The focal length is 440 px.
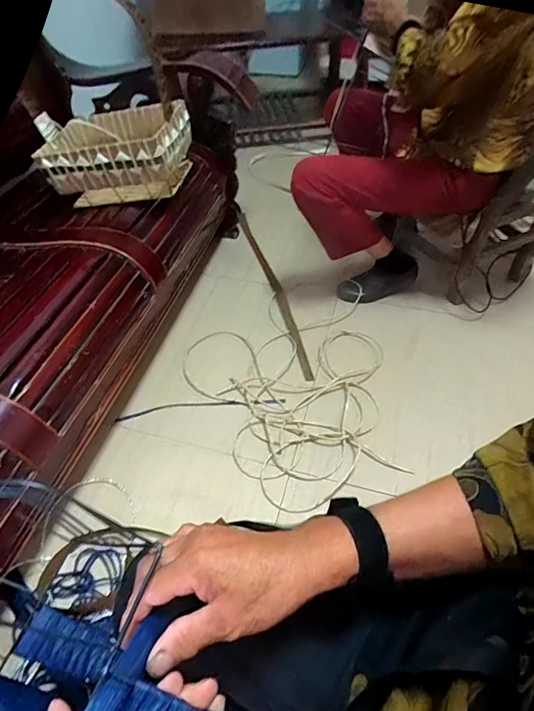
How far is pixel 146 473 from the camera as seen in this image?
0.963 m

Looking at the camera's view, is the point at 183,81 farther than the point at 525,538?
Yes

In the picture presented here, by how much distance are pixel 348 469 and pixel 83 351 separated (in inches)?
24.33

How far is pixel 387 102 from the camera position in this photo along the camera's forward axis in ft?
3.730

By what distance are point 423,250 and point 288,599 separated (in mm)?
1244

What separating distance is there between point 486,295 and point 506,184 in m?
0.384

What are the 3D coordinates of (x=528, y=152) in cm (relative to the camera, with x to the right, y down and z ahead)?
(57.5, -44.6, 95.8)

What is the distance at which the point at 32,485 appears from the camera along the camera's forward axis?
0.736 metres

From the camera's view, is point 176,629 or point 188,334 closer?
point 176,629

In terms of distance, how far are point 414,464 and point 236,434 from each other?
41.3 centimetres

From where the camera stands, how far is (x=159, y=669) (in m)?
0.280

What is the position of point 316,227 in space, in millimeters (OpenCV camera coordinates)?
(133, -344, 1173)

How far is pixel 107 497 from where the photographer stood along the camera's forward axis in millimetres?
910

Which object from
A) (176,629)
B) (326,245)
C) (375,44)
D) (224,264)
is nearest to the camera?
(176,629)

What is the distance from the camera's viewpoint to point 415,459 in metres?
0.984

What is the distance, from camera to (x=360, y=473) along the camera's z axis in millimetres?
963

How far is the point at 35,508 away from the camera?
745mm

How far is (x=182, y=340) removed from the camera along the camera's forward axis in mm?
1282

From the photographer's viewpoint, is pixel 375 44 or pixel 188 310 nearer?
pixel 375 44

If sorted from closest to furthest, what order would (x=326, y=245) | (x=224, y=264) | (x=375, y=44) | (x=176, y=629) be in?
(x=176, y=629) → (x=375, y=44) → (x=326, y=245) → (x=224, y=264)

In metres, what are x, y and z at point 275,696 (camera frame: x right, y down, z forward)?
(0.007, 0.291, 0.373)

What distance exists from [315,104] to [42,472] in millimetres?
2011

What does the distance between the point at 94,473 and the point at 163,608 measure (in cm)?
73.9
